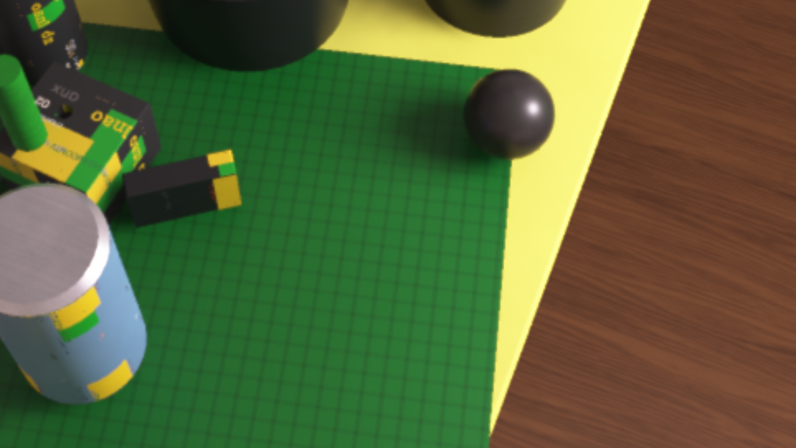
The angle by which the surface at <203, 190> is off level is 90°.
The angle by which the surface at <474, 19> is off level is 88°.
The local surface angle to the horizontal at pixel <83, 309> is 90°.
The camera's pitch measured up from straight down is 27°.
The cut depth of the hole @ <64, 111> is 0.7 cm.
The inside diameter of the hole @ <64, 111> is 0.9 cm.
